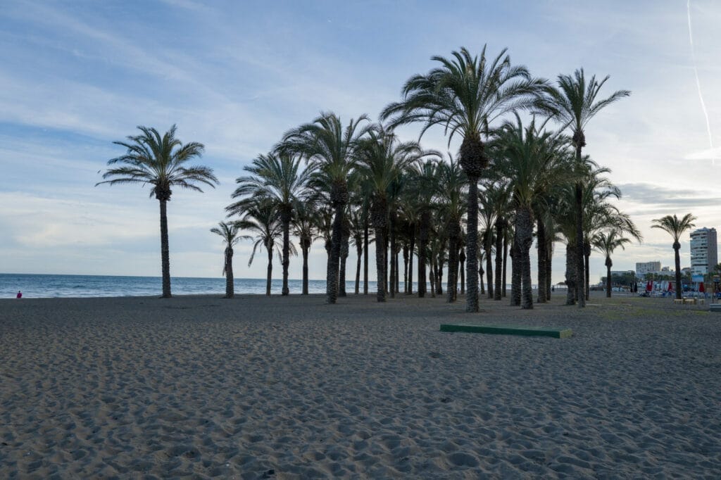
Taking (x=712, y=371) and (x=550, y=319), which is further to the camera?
(x=550, y=319)

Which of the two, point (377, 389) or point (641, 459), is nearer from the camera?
point (641, 459)

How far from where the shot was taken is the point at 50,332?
13.1m

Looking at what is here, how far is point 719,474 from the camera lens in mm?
4109

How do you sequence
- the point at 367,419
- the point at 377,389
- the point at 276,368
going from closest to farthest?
the point at 367,419 < the point at 377,389 < the point at 276,368

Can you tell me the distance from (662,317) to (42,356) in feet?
69.3

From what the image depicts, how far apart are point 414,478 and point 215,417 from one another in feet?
8.74

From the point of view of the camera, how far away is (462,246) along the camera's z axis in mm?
43094

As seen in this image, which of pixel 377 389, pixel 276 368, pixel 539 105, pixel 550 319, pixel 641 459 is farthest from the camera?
pixel 539 105

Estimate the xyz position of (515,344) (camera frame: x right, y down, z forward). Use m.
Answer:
(3.63, 2.45, 11.27)

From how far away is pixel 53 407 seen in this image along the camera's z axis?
5969 mm

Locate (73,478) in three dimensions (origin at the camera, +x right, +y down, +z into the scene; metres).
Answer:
(-2.35, 1.95, 3.94)

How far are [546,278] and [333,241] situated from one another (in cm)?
1633

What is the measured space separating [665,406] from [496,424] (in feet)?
8.32

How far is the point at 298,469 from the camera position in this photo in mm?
4180

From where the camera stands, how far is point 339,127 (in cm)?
2667

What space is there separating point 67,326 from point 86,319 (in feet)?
7.89

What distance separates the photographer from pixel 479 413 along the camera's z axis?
5.86 m

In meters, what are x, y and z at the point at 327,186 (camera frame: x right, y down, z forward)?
(-2.12, -3.44, 31.16)

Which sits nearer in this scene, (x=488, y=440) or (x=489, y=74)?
(x=488, y=440)

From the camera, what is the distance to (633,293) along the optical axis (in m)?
62.6

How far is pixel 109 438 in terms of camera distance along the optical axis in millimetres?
4934

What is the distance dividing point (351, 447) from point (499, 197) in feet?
80.7
